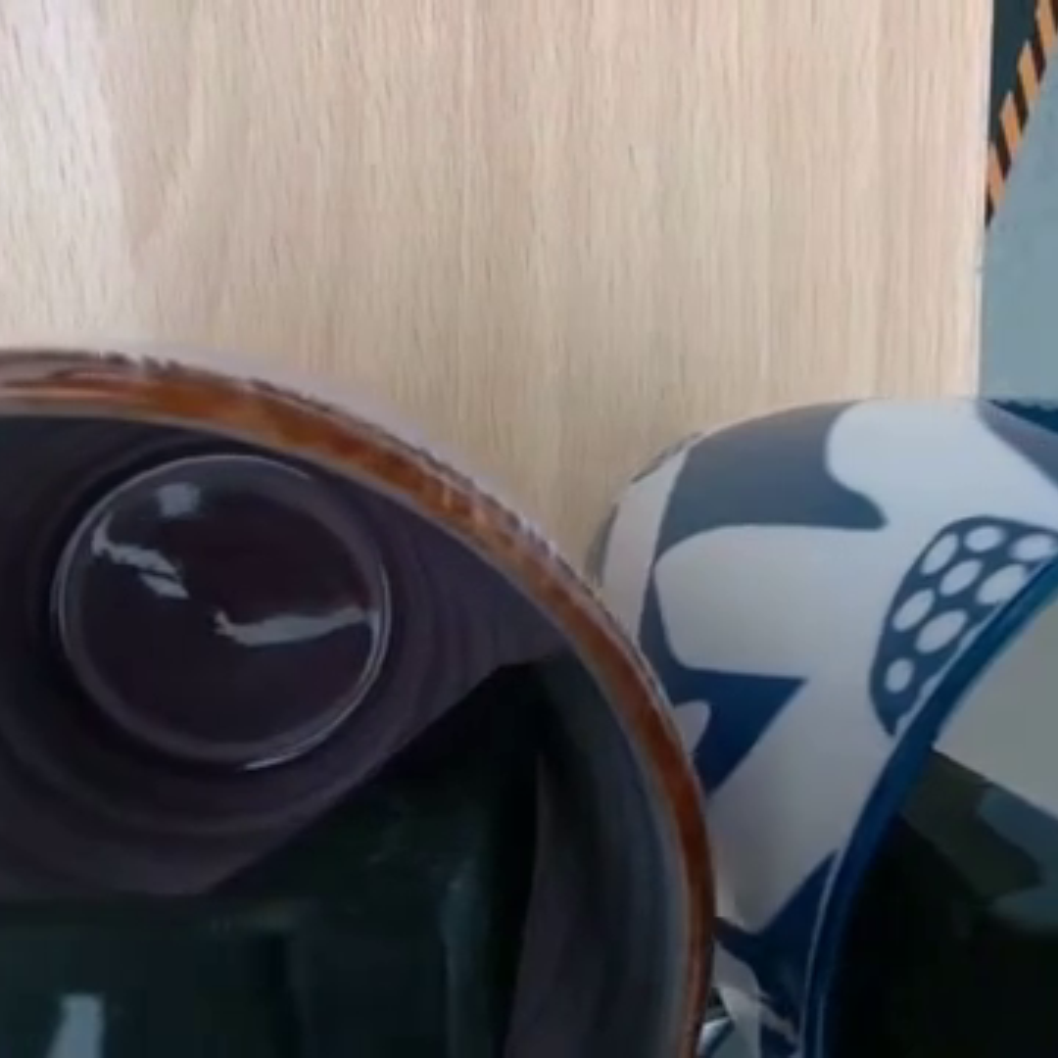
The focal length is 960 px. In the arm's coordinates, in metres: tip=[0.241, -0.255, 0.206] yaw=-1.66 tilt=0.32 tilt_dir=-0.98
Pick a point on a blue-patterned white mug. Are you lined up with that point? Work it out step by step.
Blue-patterned white mug: at (1024, 601)
Spot straight below the gripper: (658, 697)
Gap right in the image ≈ 0.014 m
Gap up in the image ≈ 0.019 m
Image right, in the arm's axes = (cos(yaw), sin(yaw)) = (cos(-1.66), sin(-1.66)) = (-0.089, -0.996)
Image up, in the arm's axes = (-sin(yaw), cos(yaw)) = (0.996, -0.089)
Move = gap right × image right + gap up × image up = 0.014 × (-0.089, -0.996) + 0.019 × (0.996, -0.089) = (0.018, -0.016) m
Target = tip + move = (0.241, -0.255) + (0.018, -0.016) = (0.259, -0.271) m
Distance to move = √(0.018² + (-0.016)²) = 0.024 m
Lined up (within 0.02 m)? 0.024 ≥ 0.02, so no
